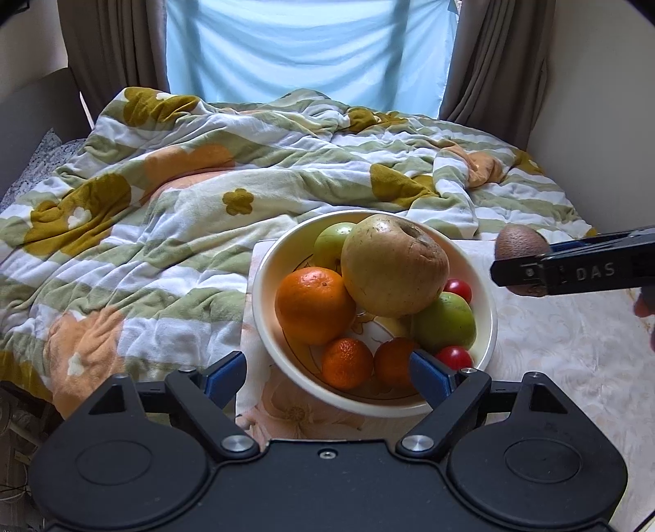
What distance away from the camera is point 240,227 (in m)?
0.57

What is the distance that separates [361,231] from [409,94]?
54.80 inches

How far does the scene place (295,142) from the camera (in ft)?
2.43

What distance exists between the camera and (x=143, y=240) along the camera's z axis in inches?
21.64

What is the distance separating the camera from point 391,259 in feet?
0.54

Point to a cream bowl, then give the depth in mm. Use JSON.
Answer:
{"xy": [262, 295], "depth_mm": 218}

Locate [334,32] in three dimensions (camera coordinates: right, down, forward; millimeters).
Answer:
(30, -1068, 958)

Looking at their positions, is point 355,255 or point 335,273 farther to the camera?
point 335,273

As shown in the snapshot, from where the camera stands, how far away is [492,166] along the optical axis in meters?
0.79

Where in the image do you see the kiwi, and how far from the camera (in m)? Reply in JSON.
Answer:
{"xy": [520, 242], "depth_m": 0.177}

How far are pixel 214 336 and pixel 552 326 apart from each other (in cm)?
43.1

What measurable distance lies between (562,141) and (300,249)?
1281mm

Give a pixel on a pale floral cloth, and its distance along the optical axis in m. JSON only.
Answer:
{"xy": [553, 348], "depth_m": 0.237}

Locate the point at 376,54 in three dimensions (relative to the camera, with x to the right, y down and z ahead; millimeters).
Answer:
(214, -1015, 1043)

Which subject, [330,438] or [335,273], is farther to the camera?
[335,273]

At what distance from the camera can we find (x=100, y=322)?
1.396 feet

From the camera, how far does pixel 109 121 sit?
61.9 cm

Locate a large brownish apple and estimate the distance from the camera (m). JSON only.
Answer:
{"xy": [393, 266], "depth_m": 0.165}

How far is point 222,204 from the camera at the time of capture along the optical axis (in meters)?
0.56

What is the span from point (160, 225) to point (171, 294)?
17.6cm

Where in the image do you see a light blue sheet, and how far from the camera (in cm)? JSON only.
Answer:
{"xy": [307, 45], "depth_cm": 99.7}

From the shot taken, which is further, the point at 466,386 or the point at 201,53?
the point at 201,53
